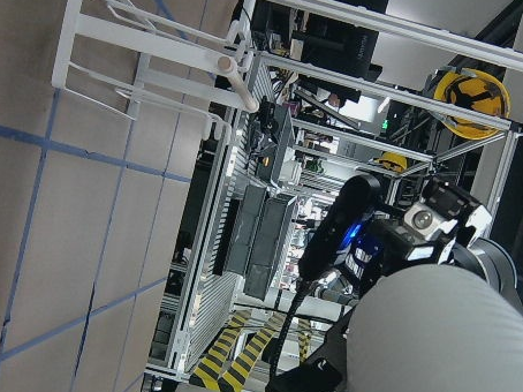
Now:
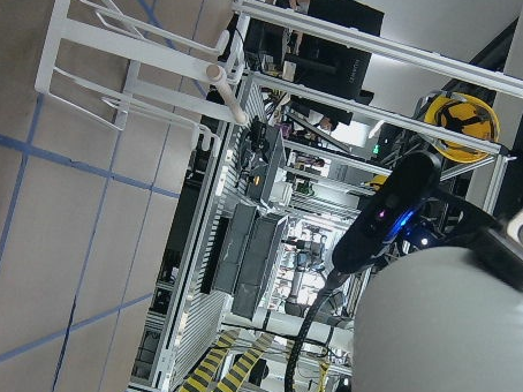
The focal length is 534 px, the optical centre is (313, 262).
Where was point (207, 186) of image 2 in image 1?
[218, 167]
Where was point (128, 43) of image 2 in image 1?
[139, 36]
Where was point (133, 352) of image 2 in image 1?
[149, 334]
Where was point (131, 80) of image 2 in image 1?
[142, 69]
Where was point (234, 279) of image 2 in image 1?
[245, 260]
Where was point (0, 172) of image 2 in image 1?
[21, 167]
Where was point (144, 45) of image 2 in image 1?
[154, 38]
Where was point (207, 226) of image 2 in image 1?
[219, 208]
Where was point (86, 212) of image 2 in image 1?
[103, 201]
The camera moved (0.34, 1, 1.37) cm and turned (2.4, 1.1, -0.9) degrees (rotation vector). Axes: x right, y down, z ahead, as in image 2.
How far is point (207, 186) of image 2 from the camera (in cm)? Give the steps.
Match in image 1: (218, 167)
Lens distortion: small
Corrected for the turn = (218, 167) rotated by (-2.4, -1.1, 0.9) degrees = (209, 188)
Parallax in x = 209 − 207 = 2 px, too small to triangulate
Estimated depth ≈ 176.4 cm
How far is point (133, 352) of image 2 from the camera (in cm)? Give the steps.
Match in image 1: (149, 334)
Lens distortion: small
Corrected for the turn = (149, 334) rotated by (-2.4, -1.1, 0.9) degrees = (135, 355)
Parallax in y = 355 − 352 = 3 px, too small to triangulate
Estimated depth ≈ 124.2 cm
